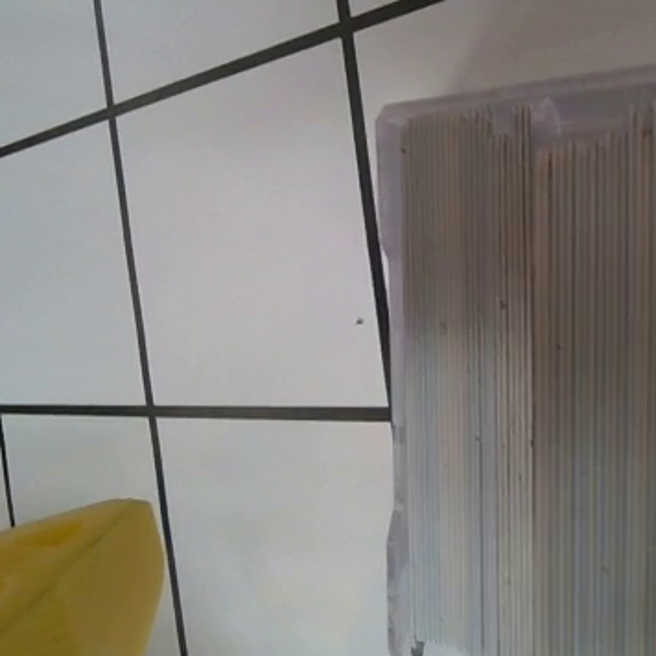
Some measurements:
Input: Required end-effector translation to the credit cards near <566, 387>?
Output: Right: 0.018 m, then up: 0.014 m, then forward: 0.012 m.
